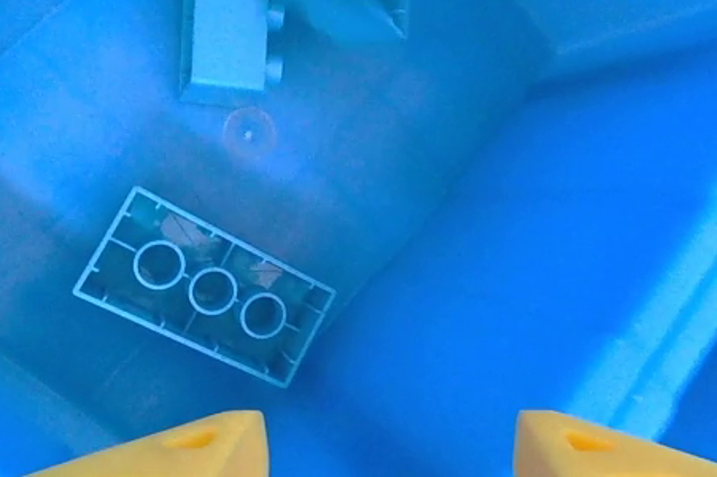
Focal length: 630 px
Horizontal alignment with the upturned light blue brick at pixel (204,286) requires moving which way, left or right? Easy: left.
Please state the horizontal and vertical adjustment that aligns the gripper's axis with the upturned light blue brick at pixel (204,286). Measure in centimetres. It's 5.5 cm left and 2.8 cm down.
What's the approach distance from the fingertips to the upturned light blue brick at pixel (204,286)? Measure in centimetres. 8.7 cm more.
